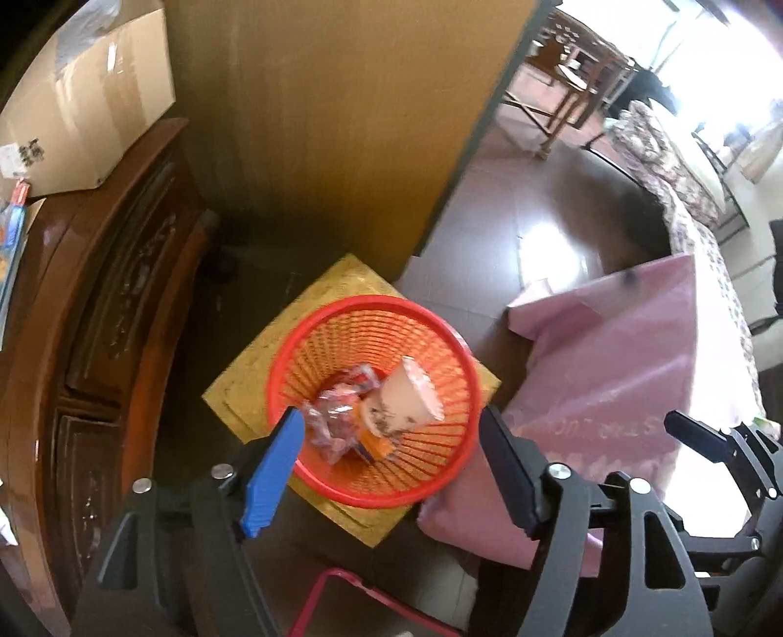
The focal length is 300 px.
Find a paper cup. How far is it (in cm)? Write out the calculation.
Pixel: (406, 403)
Opposite edges: (390, 374), (407, 430)
Size in the image = √((407 - 390)² + (430 - 374)²) = 59 px
Actual size ≈ 7.0 cm
Distance from the camera = focal length × actual size / size in the image = 300 × 7.0 / 59 = 35.6 cm
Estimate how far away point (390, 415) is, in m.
0.35
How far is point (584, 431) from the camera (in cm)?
30.5
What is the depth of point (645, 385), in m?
0.26
